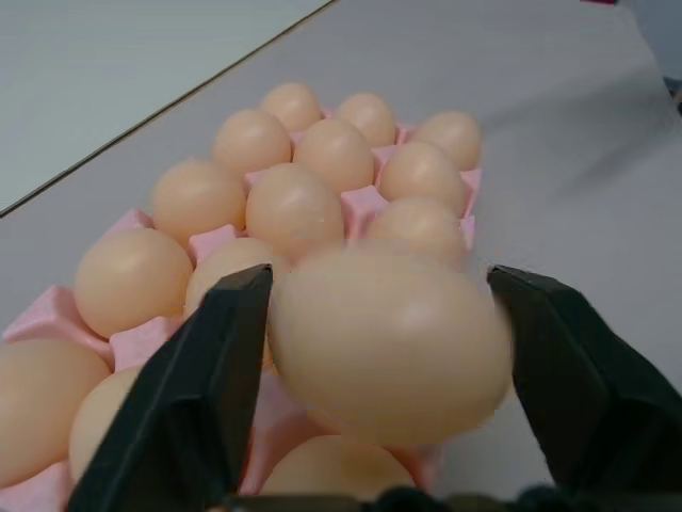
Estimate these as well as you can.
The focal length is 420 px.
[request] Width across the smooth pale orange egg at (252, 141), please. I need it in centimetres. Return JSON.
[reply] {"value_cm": 3.7}
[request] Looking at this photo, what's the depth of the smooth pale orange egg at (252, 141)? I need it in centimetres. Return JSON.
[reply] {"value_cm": 19.4}
